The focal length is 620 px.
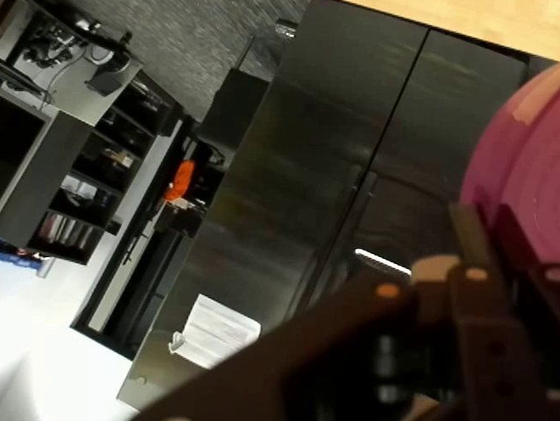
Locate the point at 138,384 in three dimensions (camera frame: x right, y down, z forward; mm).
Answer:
(-497, 623, 2372)

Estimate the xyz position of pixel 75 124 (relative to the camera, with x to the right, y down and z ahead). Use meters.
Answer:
(-1.647, -0.713, 5.359)

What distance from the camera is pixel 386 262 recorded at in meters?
2.201

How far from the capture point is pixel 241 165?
2.447m

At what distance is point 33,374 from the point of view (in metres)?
6.070

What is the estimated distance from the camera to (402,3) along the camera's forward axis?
40.6 cm

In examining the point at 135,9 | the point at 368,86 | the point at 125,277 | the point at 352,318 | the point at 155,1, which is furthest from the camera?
the point at 125,277

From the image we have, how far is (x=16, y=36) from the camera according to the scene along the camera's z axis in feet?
16.330

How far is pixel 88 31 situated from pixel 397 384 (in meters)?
5.392

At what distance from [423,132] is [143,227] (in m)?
5.074

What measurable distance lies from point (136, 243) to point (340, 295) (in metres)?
6.896

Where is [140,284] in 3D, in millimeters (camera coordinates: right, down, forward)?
(-1405, 752, 6711)

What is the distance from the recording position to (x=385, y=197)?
2252 millimetres

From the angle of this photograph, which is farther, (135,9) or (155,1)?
(135,9)

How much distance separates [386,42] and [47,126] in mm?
3747

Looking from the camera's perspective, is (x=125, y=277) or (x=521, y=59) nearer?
(x=521, y=59)

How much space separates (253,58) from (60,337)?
139.29 inches

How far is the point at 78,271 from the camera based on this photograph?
20.953 feet

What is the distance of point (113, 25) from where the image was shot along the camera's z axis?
4.955 m

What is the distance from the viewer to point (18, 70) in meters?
4.992

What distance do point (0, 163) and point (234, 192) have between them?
3.428 metres

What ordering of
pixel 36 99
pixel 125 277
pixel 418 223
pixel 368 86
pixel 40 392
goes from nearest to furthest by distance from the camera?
pixel 418 223, pixel 368 86, pixel 36 99, pixel 40 392, pixel 125 277

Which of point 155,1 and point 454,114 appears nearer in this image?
point 454,114
